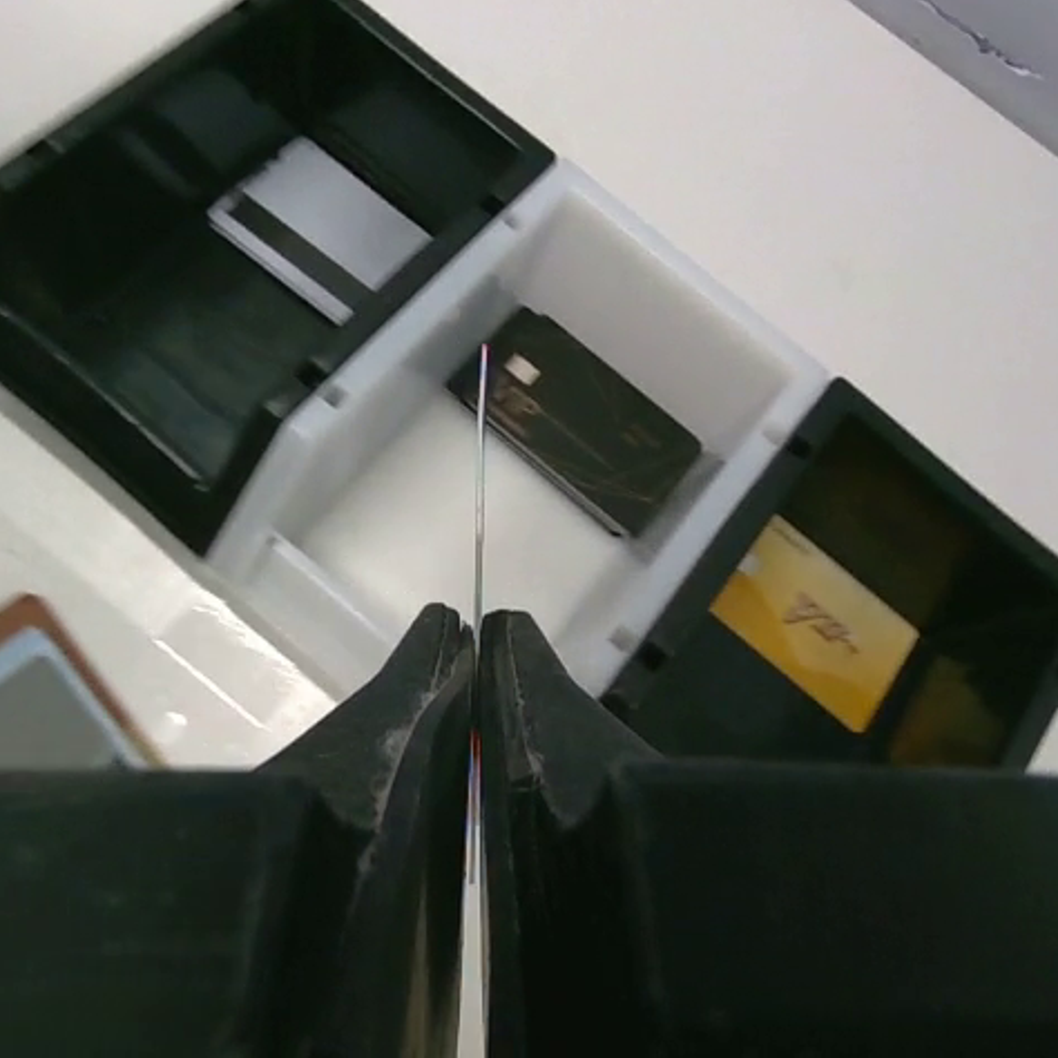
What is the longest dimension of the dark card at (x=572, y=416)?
Approximately 3.5 inches.

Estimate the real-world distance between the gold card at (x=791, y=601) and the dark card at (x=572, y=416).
Approximately 4.5 inches.

